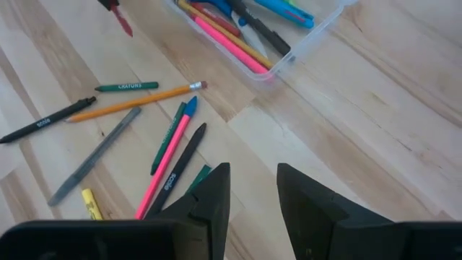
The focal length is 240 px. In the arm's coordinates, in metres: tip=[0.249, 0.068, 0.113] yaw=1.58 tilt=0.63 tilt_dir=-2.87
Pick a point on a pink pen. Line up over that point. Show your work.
Pink pen: at (190, 110)
Going straight down, the gripper lands at: (266, 182)
Gap right in the image ≈ -0.083 m
Gap up in the image ≈ 0.079 m
Image right, in the arm's axes = (cos(yaw), sin(yaw)) = (cos(1.58), sin(1.58)) = (-0.009, 1.000)
Image up, in the arm's axes = (-sin(yaw), cos(yaw)) = (-1.000, -0.009)
Move = gap right · image right + gap up · image up = -0.083 · (-0.009, 1.000) + 0.079 · (-1.000, -0.009) = (-0.078, -0.084) m
New position = tip + move = (0.249, 0.068) + (-0.078, -0.084) = (0.171, -0.016) m
Distance to move = √((-0.078)² + (-0.084)²) = 0.115 m
Lined up already (within 0.02 m)? 0.115 ≥ 0.02, so no
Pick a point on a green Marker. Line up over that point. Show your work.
Green Marker: at (138, 86)
Going straight down, the gripper lands at: (266, 182)
Gap right in the image ≈ -0.154 m
Gap up in the image ≈ 0.116 m
Image right, in the arm's axes = (cos(yaw), sin(yaw)) = (cos(1.58), sin(1.58)) = (-0.009, 1.000)
Image up, in the arm's axes = (-sin(yaw), cos(yaw)) = (-1.000, -0.009)
Move = gap right · image right + gap up · image up = -0.154 · (-0.009, 1.000) + 0.116 · (-1.000, -0.009) = (-0.115, -0.155) m
New position = tip + move = (0.249, 0.068) + (-0.115, -0.155) = (0.134, -0.087) m
Distance to move = √((-0.115)² + (-0.155)²) = 0.193 m
Lined up already (within 0.02 m)? 0.193 ≥ 0.02, so no
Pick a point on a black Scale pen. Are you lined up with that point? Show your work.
Black Scale pen: at (84, 103)
Going straight down, the gripper lands at: (266, 182)
Gap right in the image ≈ -0.228 m
Gap up in the image ≈ 0.098 m
Image right, in the arm's axes = (cos(yaw), sin(yaw)) = (cos(1.58), sin(1.58)) = (-0.009, 1.000)
Image up, in the arm's axes = (-sin(yaw), cos(yaw)) = (-1.000, -0.009)
Move = gap right · image right + gap up · image up = -0.228 · (-0.009, 1.000) + 0.098 · (-1.000, -0.009) = (-0.096, -0.229) m
New position = tip + move = (0.249, 0.068) + (-0.096, -0.229) = (0.153, -0.161) m
Distance to move = √((-0.096)² + (-0.229)²) = 0.248 m
Lined up (within 0.02 m)? 0.248 ≥ 0.02, so no
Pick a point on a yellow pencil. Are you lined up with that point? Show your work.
Yellow pencil: at (87, 194)
Going straight down, the gripper lands at: (266, 182)
Gap right in the image ≈ -0.199 m
Gap up in the image ≈ -0.014 m
Image right, in the arm's axes = (cos(yaw), sin(yaw)) = (cos(1.58), sin(1.58)) = (-0.009, 1.000)
Image up, in the arm's axes = (-sin(yaw), cos(yaw)) = (-1.000, -0.009)
Move = gap right · image right + gap up · image up = -0.199 · (-0.009, 1.000) + (-0.014) · (-1.000, -0.009) = (0.016, -0.199) m
New position = tip + move = (0.249, 0.068) + (0.016, -0.199) = (0.265, -0.131) m
Distance to move = √(0.016² + (-0.199)²) = 0.200 m
Lined up (within 0.02 m)? 0.200 ≥ 0.02, so no
